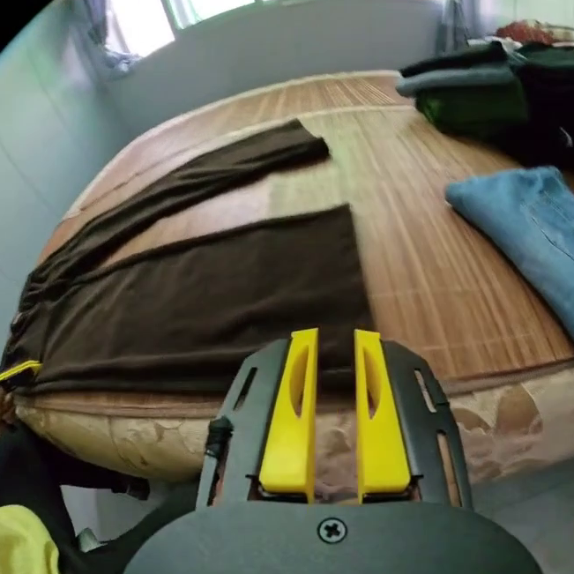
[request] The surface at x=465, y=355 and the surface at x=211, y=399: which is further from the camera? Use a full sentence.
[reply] Between the surface at x=465, y=355 and the surface at x=211, y=399, the object deeper in the scene is the surface at x=211, y=399.
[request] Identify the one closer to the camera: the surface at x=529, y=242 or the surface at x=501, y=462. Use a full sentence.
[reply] Between the surface at x=529, y=242 and the surface at x=501, y=462, the one closer to the camera is the surface at x=501, y=462.
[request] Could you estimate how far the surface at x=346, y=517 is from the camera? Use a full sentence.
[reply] The distance between the lens and the surface at x=346, y=517 is 3.7 cm.
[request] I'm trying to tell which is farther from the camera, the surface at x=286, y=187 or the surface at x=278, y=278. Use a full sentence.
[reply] In this photo, of the surface at x=286, y=187 and the surface at x=278, y=278, the more distant one is the surface at x=286, y=187.
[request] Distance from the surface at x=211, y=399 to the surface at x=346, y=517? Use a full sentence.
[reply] The actual distance between the surface at x=346, y=517 and the surface at x=211, y=399 is close to 25.1 cm.
